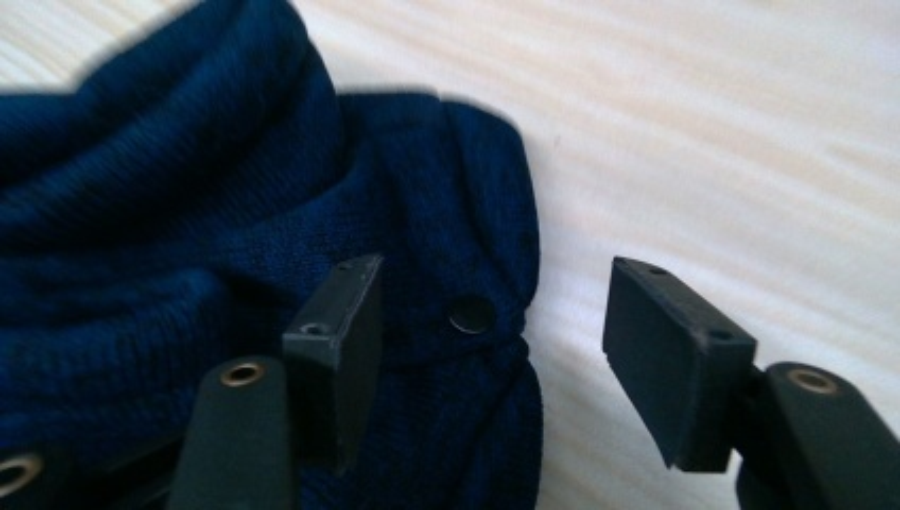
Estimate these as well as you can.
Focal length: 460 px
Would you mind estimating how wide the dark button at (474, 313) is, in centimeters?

1.2 cm

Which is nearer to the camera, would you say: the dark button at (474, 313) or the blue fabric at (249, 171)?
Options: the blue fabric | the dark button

the dark button

